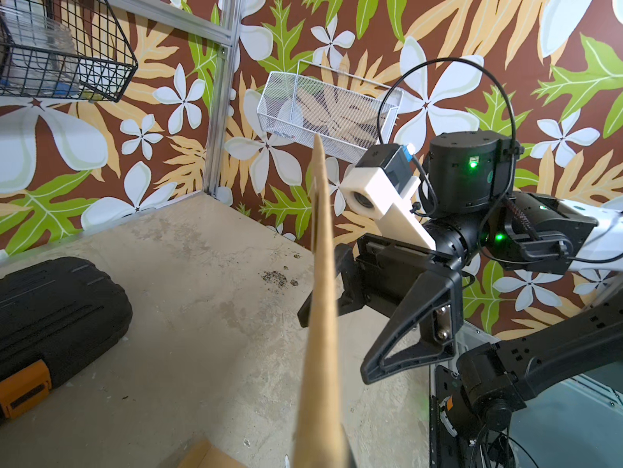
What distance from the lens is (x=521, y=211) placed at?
0.822 ft

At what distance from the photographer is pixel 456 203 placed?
0.834 ft

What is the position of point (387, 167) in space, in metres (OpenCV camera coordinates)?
(0.060, -0.049, 0.199)

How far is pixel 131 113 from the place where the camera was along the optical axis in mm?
543

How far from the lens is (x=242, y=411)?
1.187ft

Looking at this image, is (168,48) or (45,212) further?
(168,48)

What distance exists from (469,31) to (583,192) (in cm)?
36.4

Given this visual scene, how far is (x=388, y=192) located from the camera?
0.669 ft

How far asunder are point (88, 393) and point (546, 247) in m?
0.529

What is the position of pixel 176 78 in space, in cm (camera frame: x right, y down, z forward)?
(-29.0, -31.5, 59.2)

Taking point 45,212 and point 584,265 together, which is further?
point 45,212

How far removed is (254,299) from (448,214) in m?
0.384

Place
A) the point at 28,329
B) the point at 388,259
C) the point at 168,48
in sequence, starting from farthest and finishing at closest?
the point at 168,48, the point at 28,329, the point at 388,259

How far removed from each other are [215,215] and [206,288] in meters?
0.249

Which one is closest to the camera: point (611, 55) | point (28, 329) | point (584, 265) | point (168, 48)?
point (584, 265)

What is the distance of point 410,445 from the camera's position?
0.385 metres

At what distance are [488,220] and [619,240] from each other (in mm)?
145

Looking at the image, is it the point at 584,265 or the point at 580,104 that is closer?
the point at 584,265

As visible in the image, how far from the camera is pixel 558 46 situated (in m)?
0.413

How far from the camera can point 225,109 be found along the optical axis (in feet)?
2.373

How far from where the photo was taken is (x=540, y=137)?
0.466m

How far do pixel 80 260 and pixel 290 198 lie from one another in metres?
0.460

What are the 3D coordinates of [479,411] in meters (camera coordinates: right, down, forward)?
(0.248, 0.244, 0.367)
